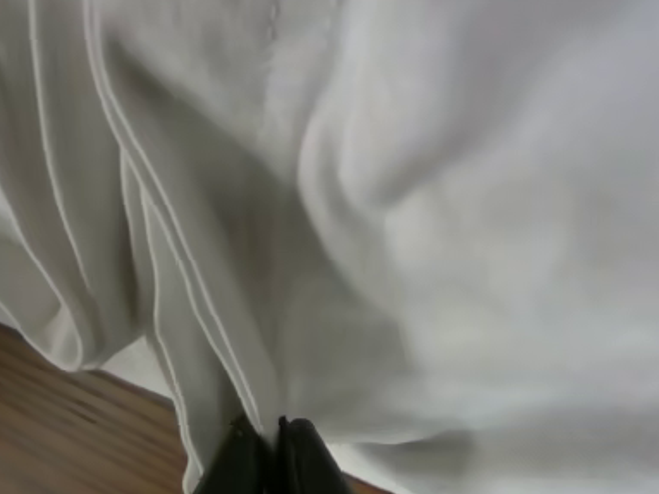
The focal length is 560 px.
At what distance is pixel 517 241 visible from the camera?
80 mm

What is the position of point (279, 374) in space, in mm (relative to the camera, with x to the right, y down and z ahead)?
(-10, 24, 106)

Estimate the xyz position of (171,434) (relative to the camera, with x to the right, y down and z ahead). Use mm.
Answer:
(-45, 53, 154)

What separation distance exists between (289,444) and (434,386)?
0.03m

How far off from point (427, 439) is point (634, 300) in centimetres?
5.0

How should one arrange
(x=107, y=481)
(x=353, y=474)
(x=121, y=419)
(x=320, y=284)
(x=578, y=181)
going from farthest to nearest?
(x=107, y=481) > (x=121, y=419) > (x=353, y=474) > (x=320, y=284) > (x=578, y=181)

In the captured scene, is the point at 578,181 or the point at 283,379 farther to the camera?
the point at 283,379

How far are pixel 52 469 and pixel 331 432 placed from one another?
0.13 metres

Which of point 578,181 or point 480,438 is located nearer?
point 578,181

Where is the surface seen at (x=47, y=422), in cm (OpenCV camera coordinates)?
(-9.1, 5.7, 17.4)

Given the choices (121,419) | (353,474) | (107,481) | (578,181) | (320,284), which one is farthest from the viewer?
(107,481)

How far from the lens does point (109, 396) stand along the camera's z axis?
0.508 ft

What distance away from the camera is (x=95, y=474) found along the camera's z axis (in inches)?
7.03

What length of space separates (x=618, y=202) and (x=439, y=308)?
3.1 cm

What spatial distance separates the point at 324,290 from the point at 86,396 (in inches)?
3.96

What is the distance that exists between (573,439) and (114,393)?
0.381 feet

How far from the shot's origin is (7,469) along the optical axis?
7.82 inches

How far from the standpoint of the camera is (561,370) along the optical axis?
92mm

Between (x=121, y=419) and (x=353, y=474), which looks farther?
(x=121, y=419)

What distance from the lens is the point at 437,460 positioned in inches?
4.57

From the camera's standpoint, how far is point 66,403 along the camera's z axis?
0.17 m

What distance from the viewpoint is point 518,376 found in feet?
0.31

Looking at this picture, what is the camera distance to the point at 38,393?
16.7cm
